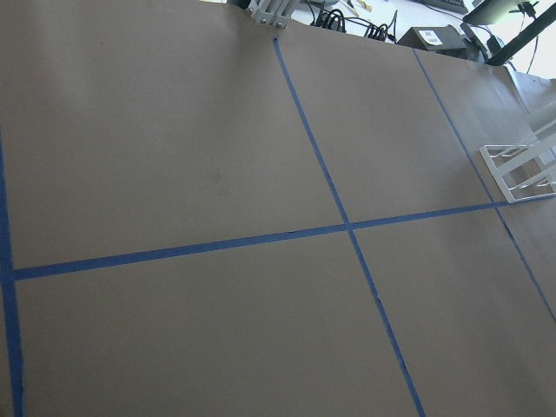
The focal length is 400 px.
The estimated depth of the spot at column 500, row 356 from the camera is 60 centimeters.
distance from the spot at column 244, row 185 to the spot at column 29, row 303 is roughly 26 centimeters
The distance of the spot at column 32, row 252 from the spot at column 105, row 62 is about 25 centimeters.
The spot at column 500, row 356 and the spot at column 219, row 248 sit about 46 centimeters from each other.
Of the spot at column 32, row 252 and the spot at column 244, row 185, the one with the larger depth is the spot at column 244, row 185.
